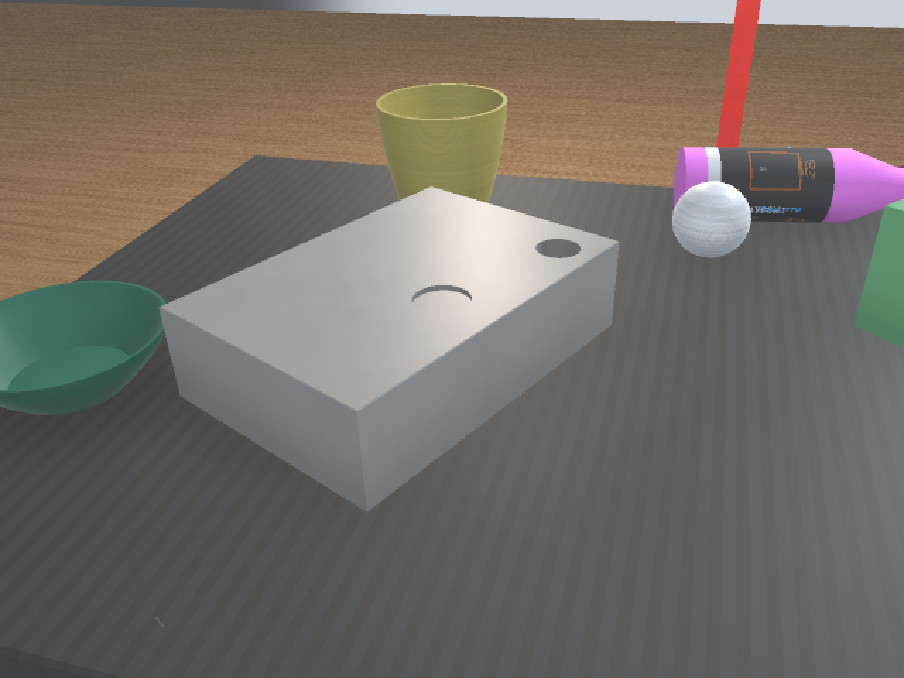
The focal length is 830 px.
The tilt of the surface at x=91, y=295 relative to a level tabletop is 59°.
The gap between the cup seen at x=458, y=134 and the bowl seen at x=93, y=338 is 19.9cm.
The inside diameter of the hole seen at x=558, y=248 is 2.5cm.
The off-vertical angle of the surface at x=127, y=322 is 41°.
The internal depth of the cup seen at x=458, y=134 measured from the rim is 8.2cm.
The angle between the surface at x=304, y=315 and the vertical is 90°.
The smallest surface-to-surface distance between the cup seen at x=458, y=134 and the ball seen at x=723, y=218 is 13.0cm.
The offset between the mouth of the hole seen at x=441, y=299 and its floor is 0.3cm.
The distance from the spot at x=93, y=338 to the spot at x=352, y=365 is 20.2cm.
